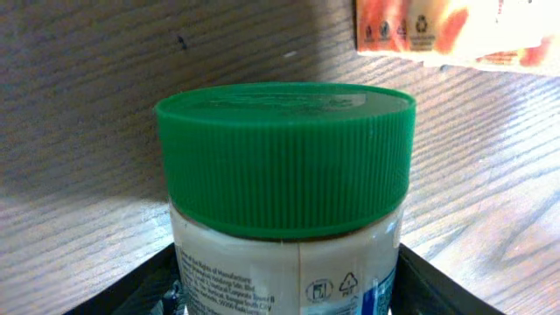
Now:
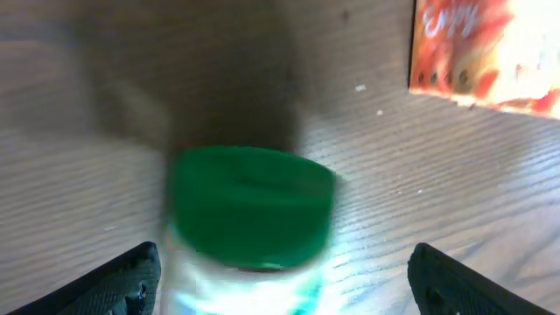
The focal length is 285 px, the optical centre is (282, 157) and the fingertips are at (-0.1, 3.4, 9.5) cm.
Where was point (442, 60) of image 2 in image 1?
[392, 5]
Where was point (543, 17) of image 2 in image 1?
out of view
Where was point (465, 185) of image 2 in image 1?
[439, 166]
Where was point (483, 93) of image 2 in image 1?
[450, 45]
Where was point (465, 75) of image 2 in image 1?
[424, 22]
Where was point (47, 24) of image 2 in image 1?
out of view
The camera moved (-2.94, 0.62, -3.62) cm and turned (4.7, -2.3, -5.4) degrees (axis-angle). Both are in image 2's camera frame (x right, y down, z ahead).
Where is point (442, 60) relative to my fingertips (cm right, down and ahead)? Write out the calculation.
Match in image 1: (392, 5)
Lens distortion: small
Corrected for the turn = (392, 5) rotated by (-4.7, 2.3, 5.4) degrees = (413, 43)
Disparity in x = 413 - 442 = -29 px
Pixels from centre = 413 - 282 = 131 px
Depth = (focal length * move right - pixels from centre * move ahead) / disparity = (285 * (-2.94) - 131 * (-3.62)) / (-29) = (-837.9 - (-474.22)) / (-29) = -363.68 / (-29) = 12.5 cm
Right of the camera = (x - centre x) * depth / focal length = (442 - 282) * 12.5 / 285 = 7.0 cm
Down from the camera = (y - centre y) * depth / focal length = (60 - 157) * 12.5 / 285 = -4.3 cm
From the fingertips = (right, down, depth) - fingertips = (7.0, -4.3, 12.5) - (-0.1, 3.4, 9.5) = (7.1, -7.7, 3.0) cm
Between the fingers? no
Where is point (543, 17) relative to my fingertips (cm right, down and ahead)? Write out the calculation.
Match in image 1: out of view, so can't triangulate
Depth by eye: about 9.6 cm
Right of the camera: about 8.9 cm
Down from the camera: about -4.8 cm
From the fingertips = (right, down, depth) - fingertips = (8.9, -4.8, 9.6) - (-0.1, 3.4, 9.5) = (9.0, -8.2, 0.1) cm
Between the fingers? no
